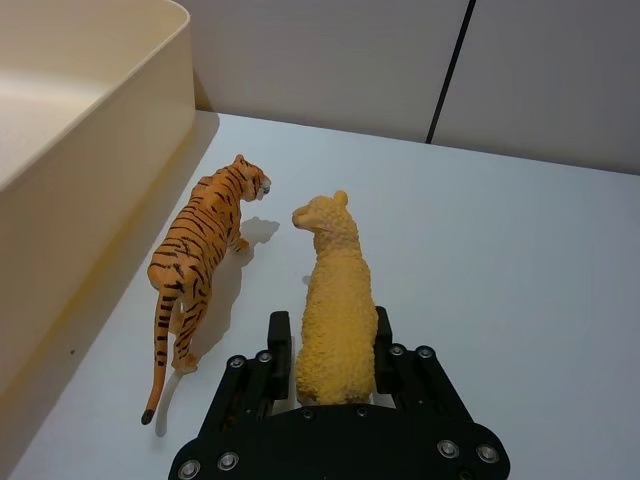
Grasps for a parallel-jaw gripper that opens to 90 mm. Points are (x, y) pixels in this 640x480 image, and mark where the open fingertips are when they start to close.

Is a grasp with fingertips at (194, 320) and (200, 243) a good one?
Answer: No

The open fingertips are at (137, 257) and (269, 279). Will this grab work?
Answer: Yes

